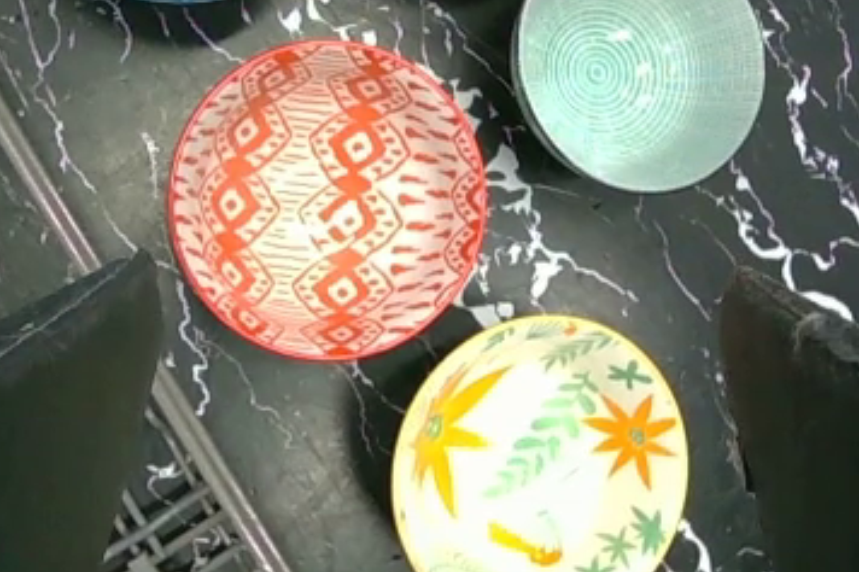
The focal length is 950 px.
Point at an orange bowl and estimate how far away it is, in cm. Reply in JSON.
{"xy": [326, 184], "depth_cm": 38.2}
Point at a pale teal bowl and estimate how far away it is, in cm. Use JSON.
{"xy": [638, 49], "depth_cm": 42.0}
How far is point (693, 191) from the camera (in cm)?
45.0
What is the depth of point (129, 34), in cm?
38.6
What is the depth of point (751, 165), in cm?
46.0
